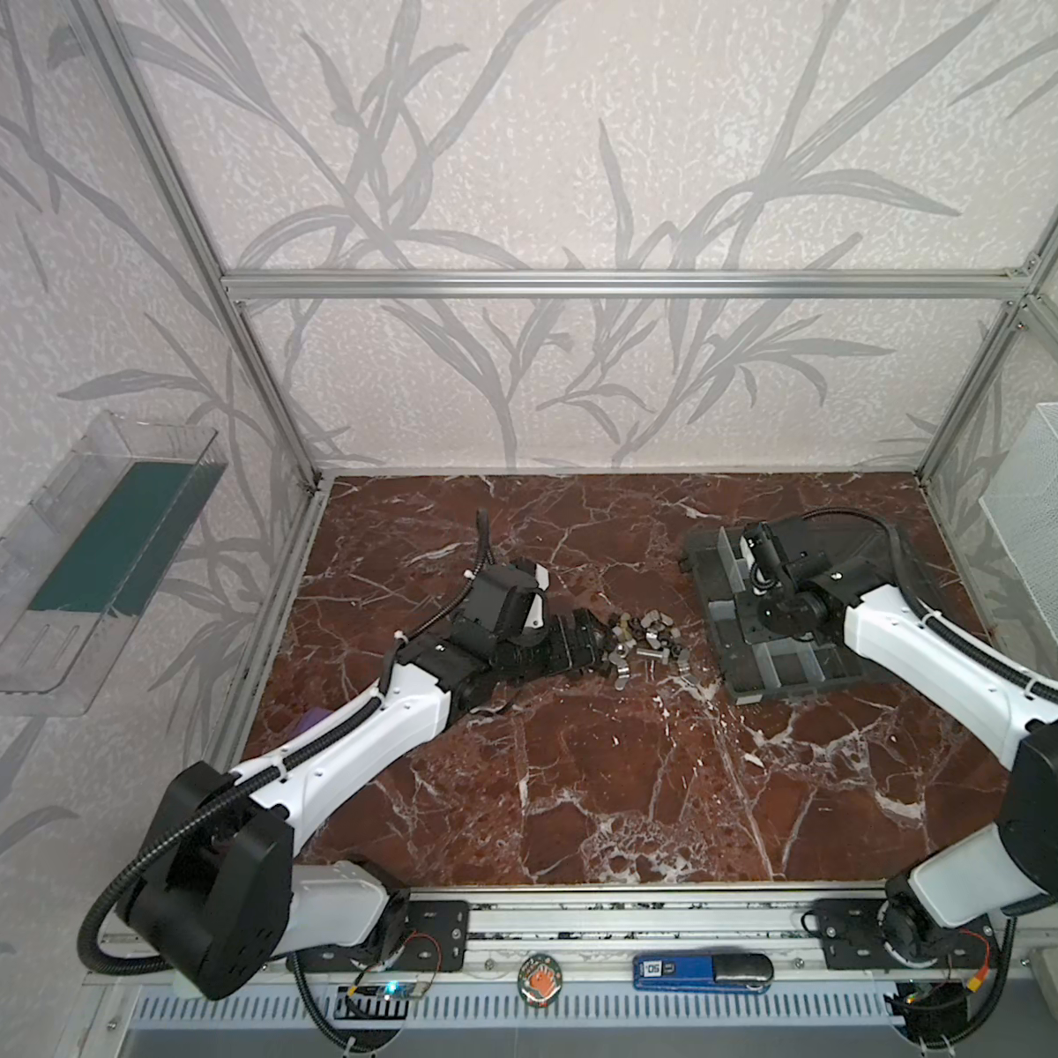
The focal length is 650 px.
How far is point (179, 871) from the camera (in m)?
0.441
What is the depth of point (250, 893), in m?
0.405
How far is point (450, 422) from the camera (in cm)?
119.9
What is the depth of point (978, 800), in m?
0.864
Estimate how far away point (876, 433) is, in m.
1.228
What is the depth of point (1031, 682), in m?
0.475
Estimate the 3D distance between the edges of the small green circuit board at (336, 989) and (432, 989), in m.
0.105
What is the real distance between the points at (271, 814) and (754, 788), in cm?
63.3
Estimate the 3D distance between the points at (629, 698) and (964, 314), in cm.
80.6
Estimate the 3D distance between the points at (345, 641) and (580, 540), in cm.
41.8
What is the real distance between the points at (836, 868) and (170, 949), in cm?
71.0
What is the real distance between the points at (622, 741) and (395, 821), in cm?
31.6
